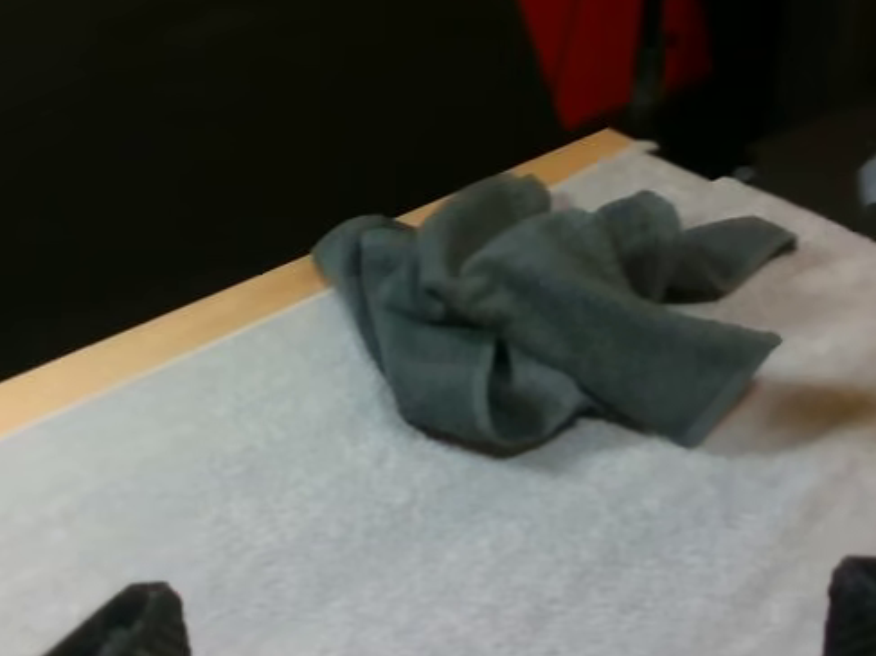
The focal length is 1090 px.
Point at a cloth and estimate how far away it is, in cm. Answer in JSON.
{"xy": [513, 317], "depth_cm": 63.5}
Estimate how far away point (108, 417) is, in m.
0.656
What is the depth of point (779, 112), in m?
1.465
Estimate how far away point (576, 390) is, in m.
0.614
